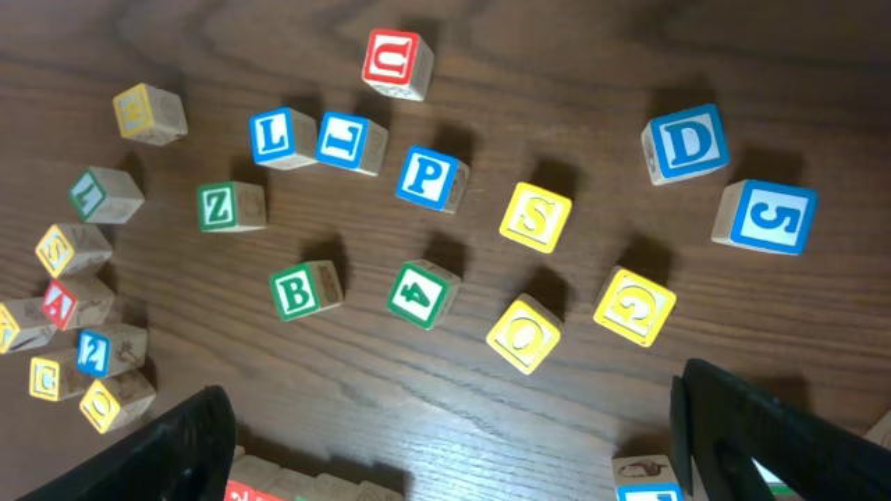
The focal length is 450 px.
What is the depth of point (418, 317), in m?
0.253
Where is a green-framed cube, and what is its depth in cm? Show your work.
Pixel: (428, 284)
Edges: (409, 320), (436, 266)
Size in pixels = sqrt((436 - 409)**2 + (320 - 266)**2) = 60 px
Physical size ~ 3.4 cm
Depth = focal length * physical size / size in pixels = 450 * 3.4 / 60 = 25.5 cm
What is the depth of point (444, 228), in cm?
27.9
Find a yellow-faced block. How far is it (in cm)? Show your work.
Pixel: (635, 305)
Edges: (602, 290), (663, 322)
Size in pixels = sqrt((663 - 602)**2 + (322 - 290)**2) = 69 px
Physical size ~ 3.2 cm
Depth = focal length * physical size / size in pixels = 450 * 3.2 / 69 = 20.9 cm
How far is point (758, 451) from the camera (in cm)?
7.1
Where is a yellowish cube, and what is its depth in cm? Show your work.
Pixel: (524, 334)
Edges: (506, 358), (546, 309)
Size in pixels = sqrt((546 - 506)**2 + (358 - 309)**2) = 63 px
Physical size ~ 3.3 cm
Depth = focal length * physical size / size in pixels = 450 * 3.3 / 63 = 23.6 cm
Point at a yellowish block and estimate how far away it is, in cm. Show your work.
Pixel: (119, 397)
Edges: (102, 380), (133, 419)
Size in pixels = sqrt((133 - 102)**2 + (419 - 380)**2) = 50 px
Physical size ~ 3.8 cm
Depth = focal length * physical size / size in pixels = 450 * 3.8 / 50 = 34.2 cm
